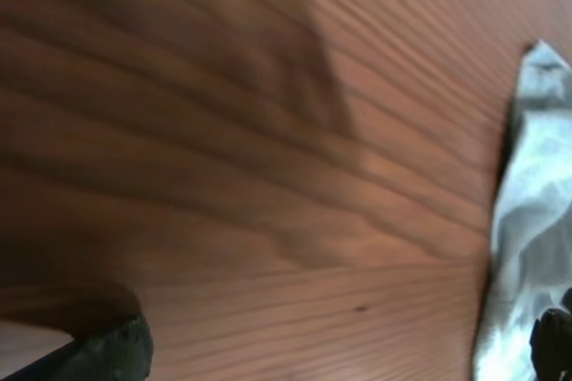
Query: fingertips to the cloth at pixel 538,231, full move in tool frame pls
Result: Right by 5.1 inches, down by 2.8 inches, forward by 6.2 inches
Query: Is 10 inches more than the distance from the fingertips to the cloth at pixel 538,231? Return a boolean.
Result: True
